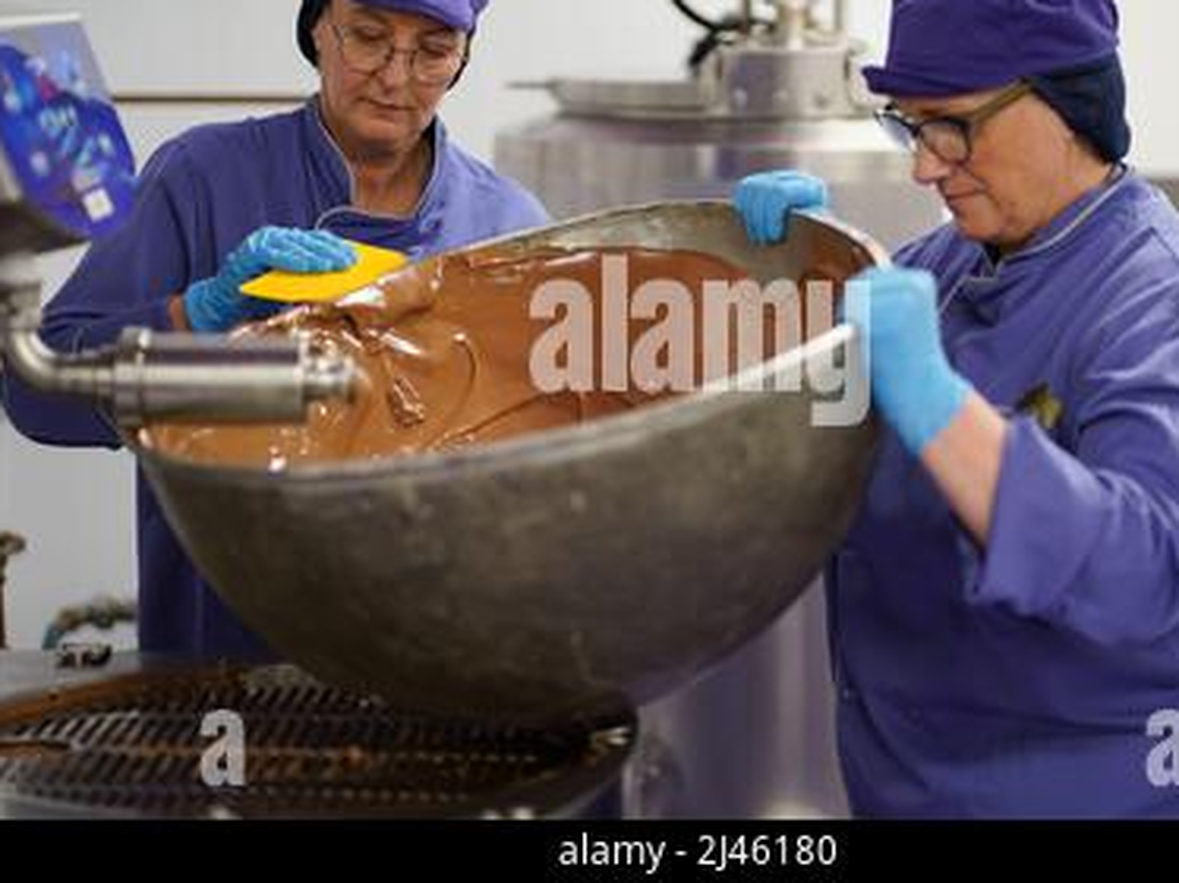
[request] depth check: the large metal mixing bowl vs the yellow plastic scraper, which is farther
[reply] The yellow plastic scraper.
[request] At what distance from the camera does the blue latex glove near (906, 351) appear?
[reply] Approx. 2.56 m.
